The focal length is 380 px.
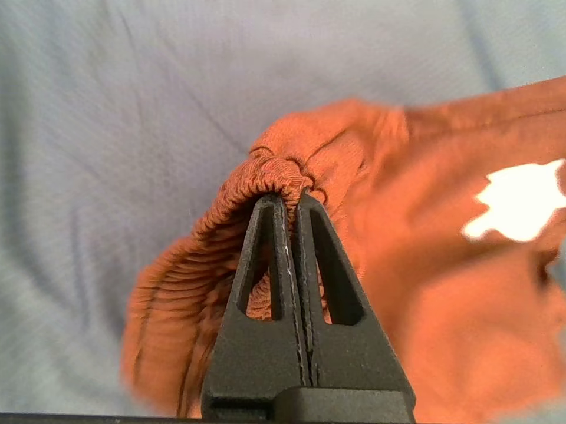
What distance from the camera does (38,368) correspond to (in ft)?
0.694

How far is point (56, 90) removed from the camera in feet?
0.882

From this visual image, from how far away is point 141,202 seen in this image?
0.261 m

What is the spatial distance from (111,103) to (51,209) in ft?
0.291

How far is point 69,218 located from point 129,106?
0.094m

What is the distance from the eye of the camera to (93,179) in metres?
0.257

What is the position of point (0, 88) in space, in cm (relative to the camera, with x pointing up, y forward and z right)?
(9.0, 26.1, -20.5)

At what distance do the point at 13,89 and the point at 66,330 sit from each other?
17.9 centimetres

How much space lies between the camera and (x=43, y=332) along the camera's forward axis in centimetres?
21.6

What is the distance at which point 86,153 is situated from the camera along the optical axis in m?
0.261

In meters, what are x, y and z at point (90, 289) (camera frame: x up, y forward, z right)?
(-0.049, 0.231, -0.121)

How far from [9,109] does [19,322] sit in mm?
151

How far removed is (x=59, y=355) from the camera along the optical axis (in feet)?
0.711

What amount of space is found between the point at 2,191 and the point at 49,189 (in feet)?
0.094

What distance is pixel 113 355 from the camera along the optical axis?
22.7cm

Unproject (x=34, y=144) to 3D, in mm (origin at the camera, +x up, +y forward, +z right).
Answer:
(47, 255, -174)

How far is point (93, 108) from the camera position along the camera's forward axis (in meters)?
0.271

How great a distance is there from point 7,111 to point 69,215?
0.091 meters
